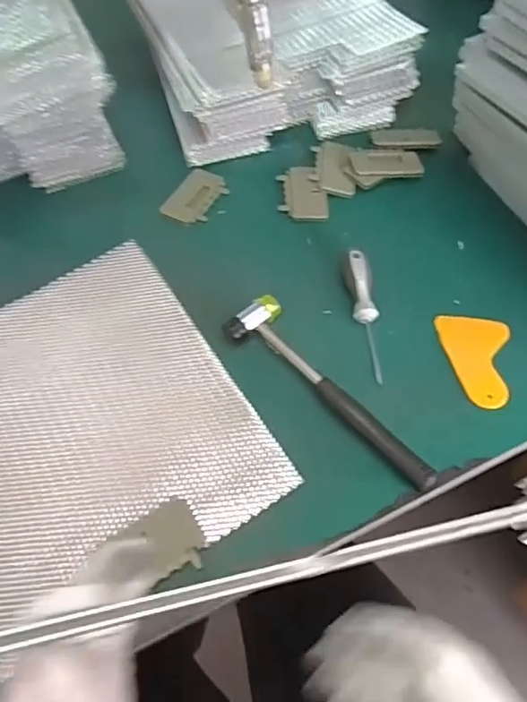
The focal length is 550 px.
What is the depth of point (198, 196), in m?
0.66
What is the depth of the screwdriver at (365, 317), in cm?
55.7
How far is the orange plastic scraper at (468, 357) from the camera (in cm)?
54.1
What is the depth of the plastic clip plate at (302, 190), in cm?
65.7
